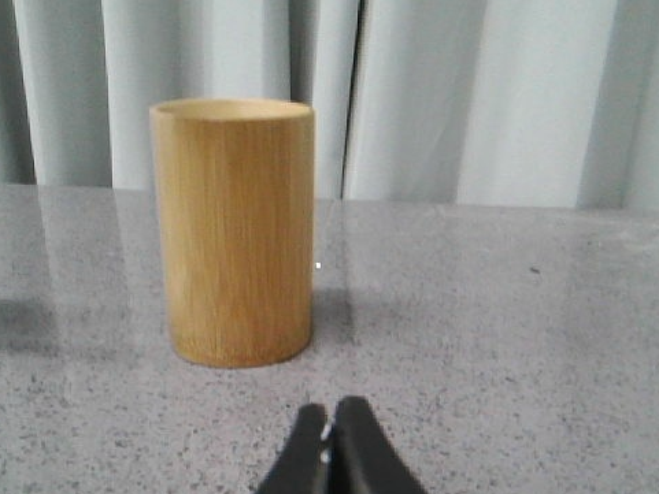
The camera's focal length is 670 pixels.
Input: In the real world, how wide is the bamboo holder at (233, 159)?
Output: 7.6 cm
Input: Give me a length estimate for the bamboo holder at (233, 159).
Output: 14.5 cm
